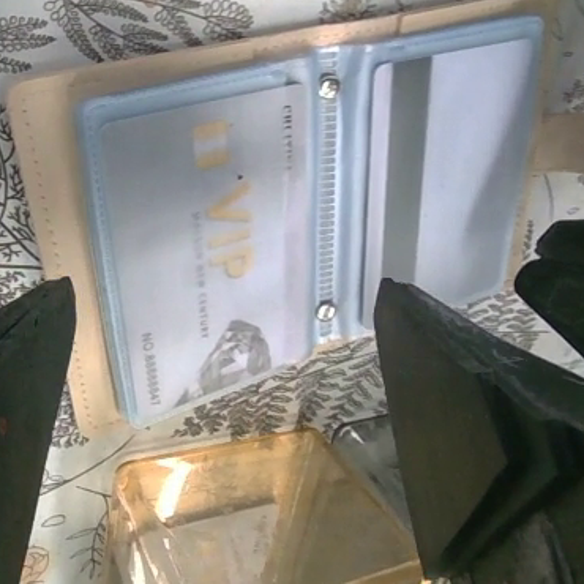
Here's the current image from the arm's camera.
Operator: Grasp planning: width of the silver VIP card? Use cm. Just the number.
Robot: 5.6
